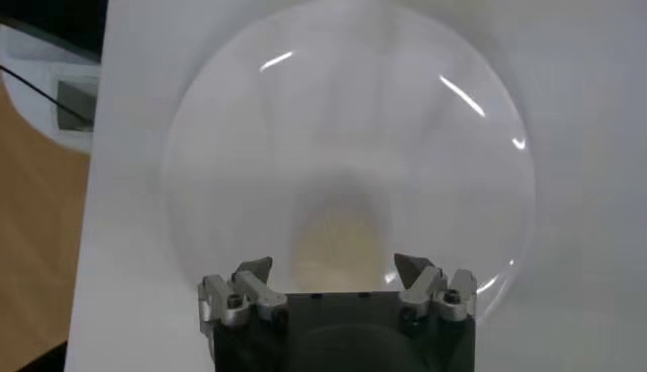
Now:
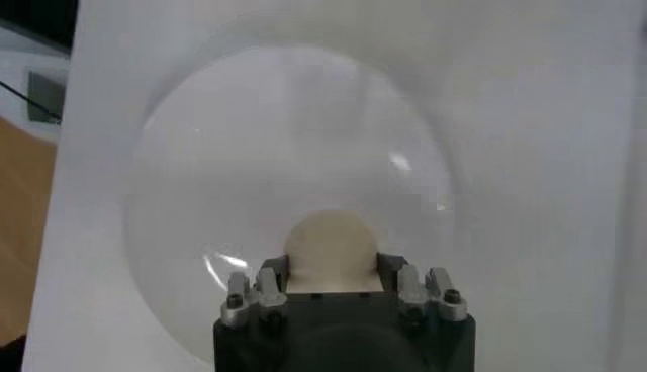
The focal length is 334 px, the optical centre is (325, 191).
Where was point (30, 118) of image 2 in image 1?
[60, 126]
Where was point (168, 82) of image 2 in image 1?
[208, 58]
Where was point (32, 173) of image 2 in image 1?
[63, 183]
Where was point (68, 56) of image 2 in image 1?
[96, 62]
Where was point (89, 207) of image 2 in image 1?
[128, 195]
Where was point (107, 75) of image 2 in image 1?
[144, 54]
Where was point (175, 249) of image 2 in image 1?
[221, 237]
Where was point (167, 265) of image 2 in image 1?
[213, 255]
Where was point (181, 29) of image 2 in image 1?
out of view
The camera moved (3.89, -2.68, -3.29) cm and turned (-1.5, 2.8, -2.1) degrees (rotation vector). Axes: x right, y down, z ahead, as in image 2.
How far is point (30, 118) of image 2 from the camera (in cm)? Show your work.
In image 1: (60, 126)
Lens distortion: small
With the camera's turn undone = (60, 126) rotated by (1.5, -2.8, 2.1) degrees = (33, 104)
Parallax in y = 104 - 118 = -14 px
Pixels from centre = 104 - 191 = -87 px
Depth = (focal length · move down - pixels from centre · move ahead) / parallax = (334 · (-2.68) - (-87) · (-3.29)) / (-14) = (-895.12 - 286.23) / (-14) = -1181.35 / (-14) = 84.4 cm
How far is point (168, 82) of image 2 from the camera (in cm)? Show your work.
In image 1: (208, 58)
Lens distortion: small
With the camera's turn undone = (208, 58) rotated by (1.5, -2.8, 2.1) degrees = (193, 41)
Parallax in y = 41 - 82 = -41 px
Pixels from centre = 41 - 191 = -150 px
Depth = (focal length · move down - pixels from centre · move ahead) / parallax = (334 · (-2.68) - (-150) · (-3.29)) / (-41) = (-895.12 - 493.5) / (-41) = -1388.62 / (-41) = 33.9 cm
